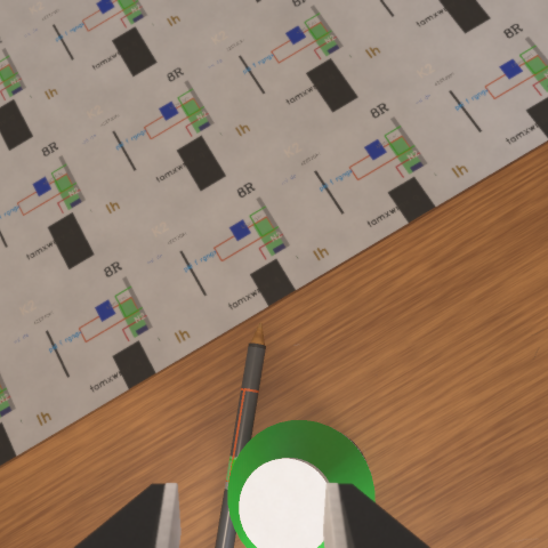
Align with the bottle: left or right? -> Right.
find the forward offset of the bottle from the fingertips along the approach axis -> 6.5 cm.
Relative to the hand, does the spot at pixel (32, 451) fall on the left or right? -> Left.
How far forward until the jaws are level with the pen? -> 20.8 cm.
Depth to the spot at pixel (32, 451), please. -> 41.3 cm.
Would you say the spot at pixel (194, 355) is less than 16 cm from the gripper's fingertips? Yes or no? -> No.
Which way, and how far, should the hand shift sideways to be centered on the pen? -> Left: 0.6 cm.
